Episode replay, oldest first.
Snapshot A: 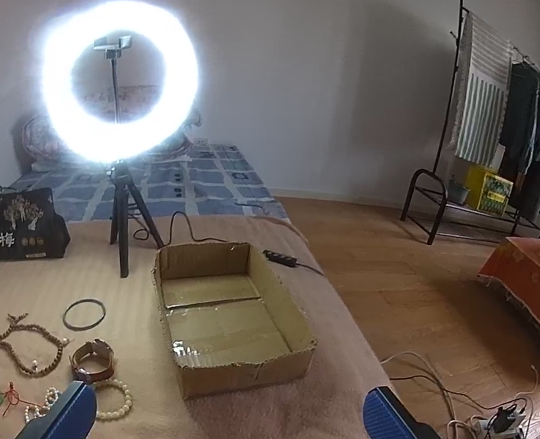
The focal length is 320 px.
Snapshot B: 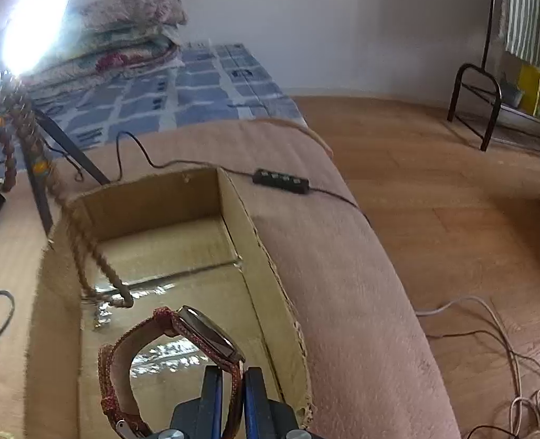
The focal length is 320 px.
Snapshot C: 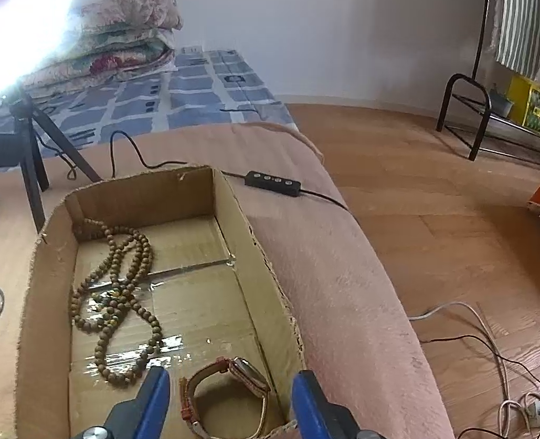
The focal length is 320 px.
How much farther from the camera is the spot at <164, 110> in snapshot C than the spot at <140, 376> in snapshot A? 1.1 ft
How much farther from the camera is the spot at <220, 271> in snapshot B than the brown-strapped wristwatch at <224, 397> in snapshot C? 0.3 ft
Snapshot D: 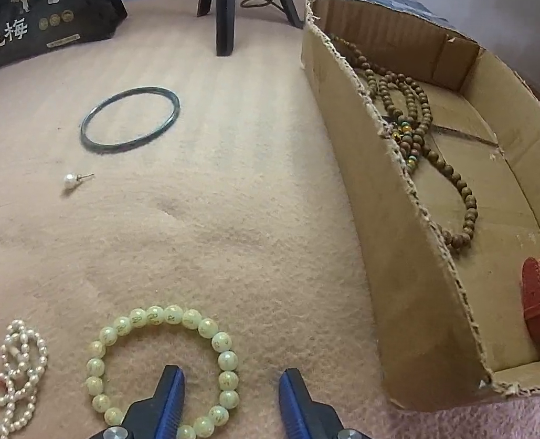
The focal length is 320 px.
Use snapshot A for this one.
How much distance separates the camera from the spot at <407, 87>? 6.2 ft
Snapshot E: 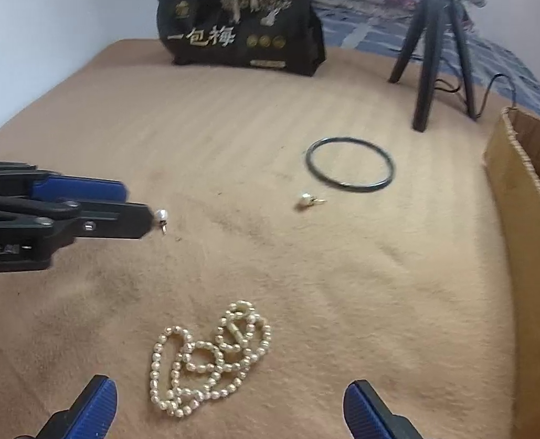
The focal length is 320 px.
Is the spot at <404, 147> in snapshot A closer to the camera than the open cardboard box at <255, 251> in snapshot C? no
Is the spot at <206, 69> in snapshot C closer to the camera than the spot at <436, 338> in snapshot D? no
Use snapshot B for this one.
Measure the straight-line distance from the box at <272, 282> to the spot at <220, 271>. 0.3 ft
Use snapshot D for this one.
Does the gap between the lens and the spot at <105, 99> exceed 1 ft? no
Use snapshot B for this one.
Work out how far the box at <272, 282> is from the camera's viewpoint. 0.7 ft
